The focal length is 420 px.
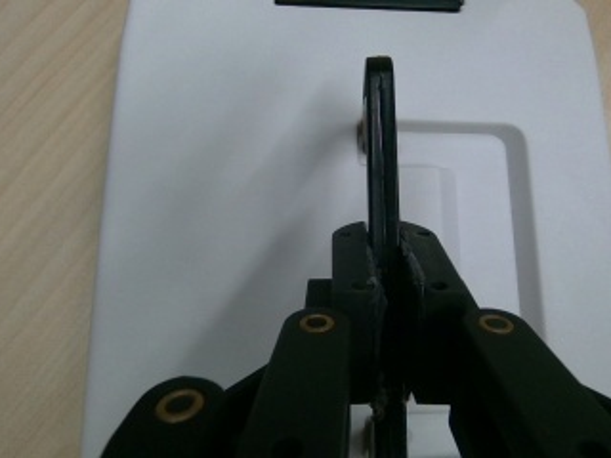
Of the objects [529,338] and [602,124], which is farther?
[602,124]

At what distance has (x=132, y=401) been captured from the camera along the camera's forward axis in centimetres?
12.6

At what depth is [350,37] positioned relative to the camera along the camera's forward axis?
146 millimetres

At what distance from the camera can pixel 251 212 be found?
5.34 inches

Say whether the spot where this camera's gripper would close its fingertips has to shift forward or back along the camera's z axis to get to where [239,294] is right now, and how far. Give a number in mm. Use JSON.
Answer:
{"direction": "forward", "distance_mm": 19}

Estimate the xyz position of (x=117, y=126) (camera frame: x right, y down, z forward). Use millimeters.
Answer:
(-61, -33, 141)

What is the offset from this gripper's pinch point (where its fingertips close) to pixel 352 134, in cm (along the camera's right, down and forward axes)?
(-0.4, -4.0, 2.8)

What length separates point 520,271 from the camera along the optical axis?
134mm

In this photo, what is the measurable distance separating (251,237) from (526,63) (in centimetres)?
11.7

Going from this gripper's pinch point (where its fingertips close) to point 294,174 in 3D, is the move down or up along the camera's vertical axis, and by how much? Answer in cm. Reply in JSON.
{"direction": "up", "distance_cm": 2.5}

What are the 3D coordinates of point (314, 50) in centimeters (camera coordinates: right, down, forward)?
(0.3, -6.3, 14.5)

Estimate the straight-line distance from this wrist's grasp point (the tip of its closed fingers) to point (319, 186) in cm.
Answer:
3.7

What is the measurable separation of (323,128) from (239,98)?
0.099 ft

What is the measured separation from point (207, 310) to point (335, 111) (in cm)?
7.7

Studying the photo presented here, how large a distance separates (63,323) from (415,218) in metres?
0.132

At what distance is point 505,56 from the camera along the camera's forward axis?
145mm

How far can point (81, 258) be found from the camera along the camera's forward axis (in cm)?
16.3

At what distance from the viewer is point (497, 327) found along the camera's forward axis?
0.229 ft

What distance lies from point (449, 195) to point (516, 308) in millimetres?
44

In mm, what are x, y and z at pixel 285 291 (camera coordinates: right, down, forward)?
(-6, 19, 131)

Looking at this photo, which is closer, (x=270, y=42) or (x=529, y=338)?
(x=529, y=338)

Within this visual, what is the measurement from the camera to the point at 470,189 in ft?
0.458

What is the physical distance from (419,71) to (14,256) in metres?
0.163

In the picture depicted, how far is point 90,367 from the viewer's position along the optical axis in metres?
0.129

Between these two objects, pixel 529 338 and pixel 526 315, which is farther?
pixel 526 315
